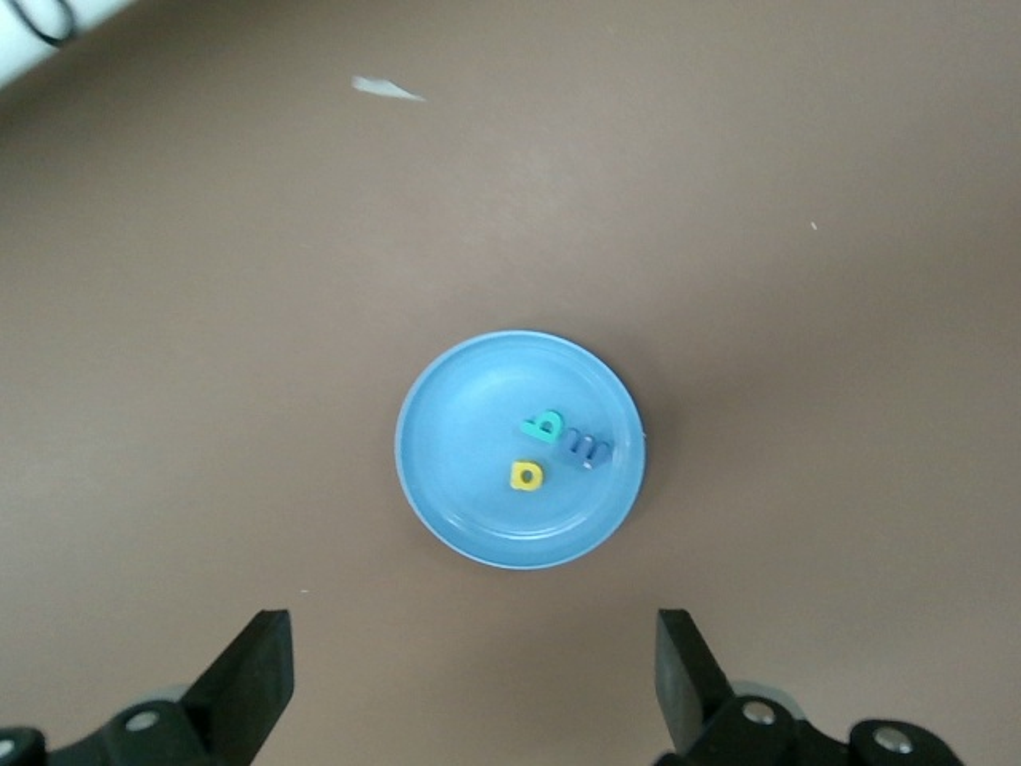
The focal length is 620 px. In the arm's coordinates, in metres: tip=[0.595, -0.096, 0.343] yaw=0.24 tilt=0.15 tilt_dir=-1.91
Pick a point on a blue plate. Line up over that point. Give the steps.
Blue plate: pixel (463, 439)
Going straight down, the gripper lands at: (536, 378)
Gap right in the picture ≈ -0.061 m
Gap up in the picture ≈ -0.052 m
Picture right, in the arm's axes = (cos(yaw), sin(yaw)) = (cos(0.24), sin(0.24)) = (0.971, 0.238)
Picture up, in the arm's axes = (-sin(yaw), cos(yaw)) = (-0.238, 0.971)
Move = gap right * picture right + gap up * picture up = -0.061 * (0.971, 0.238) + (-0.052) * (-0.238, 0.971) = (-0.047, -0.065) m
Target = tip + move = (0.595, -0.096) + (-0.047, -0.065) = (0.548, -0.161) m
Length of the move = sqrt((-0.047)^2 + (-0.065)^2) = 0.080 m
Lined up before moving (within 0.02 m)? 0.080 >= 0.02, so no
